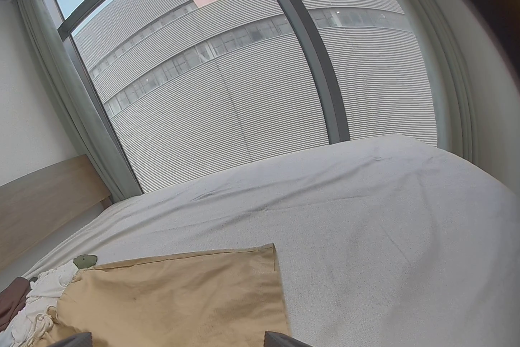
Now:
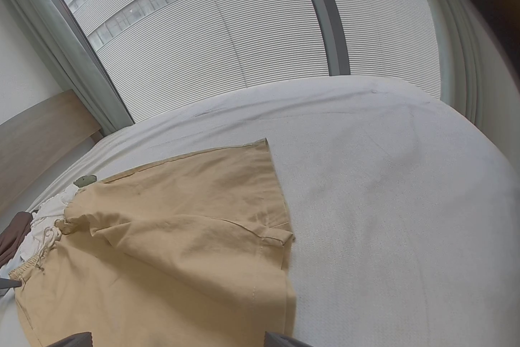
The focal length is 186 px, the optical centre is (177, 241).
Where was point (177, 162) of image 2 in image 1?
[177, 264]
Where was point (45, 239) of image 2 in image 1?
[36, 325]
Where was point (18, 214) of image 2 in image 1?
[16, 280]
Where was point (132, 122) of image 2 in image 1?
[140, 192]
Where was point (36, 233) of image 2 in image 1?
[29, 313]
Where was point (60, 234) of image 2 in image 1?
[51, 325]
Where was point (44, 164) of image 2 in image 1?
[51, 226]
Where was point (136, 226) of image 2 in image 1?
out of view
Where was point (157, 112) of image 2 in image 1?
[165, 183]
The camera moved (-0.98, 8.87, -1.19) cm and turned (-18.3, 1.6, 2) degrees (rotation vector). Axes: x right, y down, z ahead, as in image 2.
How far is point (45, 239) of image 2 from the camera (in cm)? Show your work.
Match in image 1: (36, 325)
Lens distortion: too large to triangulate
Depth by eye ≈ 36.8 cm
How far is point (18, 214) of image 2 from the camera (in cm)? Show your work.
Match in image 1: (16, 280)
Lens distortion: too large to triangulate
Depth by eye ≈ 55.1 cm
